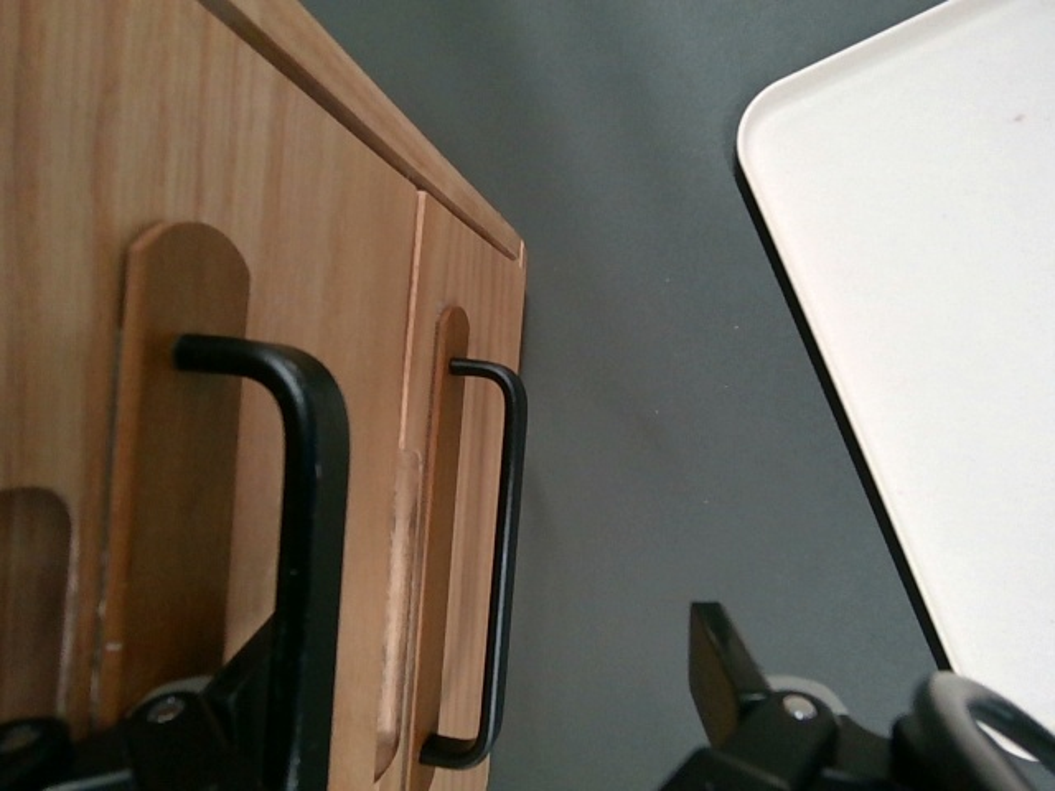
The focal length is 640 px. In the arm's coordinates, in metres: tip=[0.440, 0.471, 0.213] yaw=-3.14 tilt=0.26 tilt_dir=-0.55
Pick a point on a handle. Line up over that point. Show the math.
Handle: at (440, 750)
Where the gripper would land: (605, 486)
Gap right in the image ≈ -0.055 m
Gap up in the image ≈ -0.093 m
Image right, in the arm's axes = (cos(yaw), sin(yaw)) = (cos(-3.14), sin(-3.14)) = (-1.000, -0.002)
Image up, in the arm's axes = (-sin(yaw), cos(yaw)) = (0.002, -1.000)
Move = gap right · image right + gap up · image up = -0.055 · (-1.000, -0.002) + (-0.093) · (0.002, -1.000) = (0.055, 0.093) m
Target = tip + move = (0.440, 0.471) + (0.055, 0.093) = (0.495, 0.564) m
Length of the move = √(0.055² + 0.093²) = 0.108 m
Lined up before moving (within 0.02 m)? 0.108 ≥ 0.02, so no
